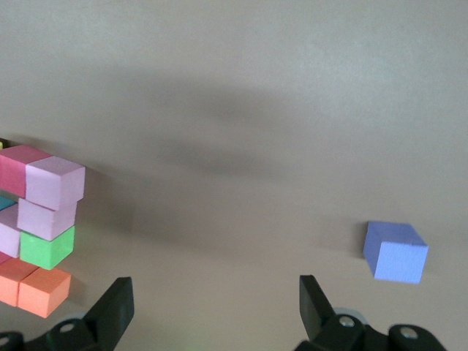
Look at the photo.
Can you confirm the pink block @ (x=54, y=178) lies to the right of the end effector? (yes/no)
No
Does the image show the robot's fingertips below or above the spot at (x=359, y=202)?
Below.
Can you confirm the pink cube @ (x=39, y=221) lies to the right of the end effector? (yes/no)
No
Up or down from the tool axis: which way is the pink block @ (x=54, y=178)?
Up.
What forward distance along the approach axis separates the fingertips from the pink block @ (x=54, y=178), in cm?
27.5 cm.
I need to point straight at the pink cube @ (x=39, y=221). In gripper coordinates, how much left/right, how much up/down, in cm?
Left: 31.0 cm, down: 4.8 cm.
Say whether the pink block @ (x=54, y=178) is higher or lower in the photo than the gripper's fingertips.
Higher.
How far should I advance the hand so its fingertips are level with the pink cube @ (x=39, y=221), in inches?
Roughly 11.7 in.
